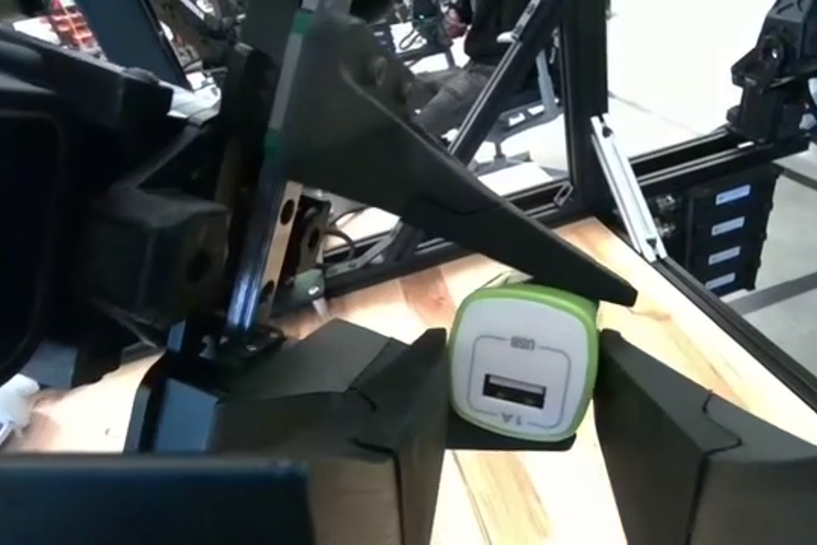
(1) Looking at the green-and-white charger, how wide is it?
Solution: about 2.8 cm
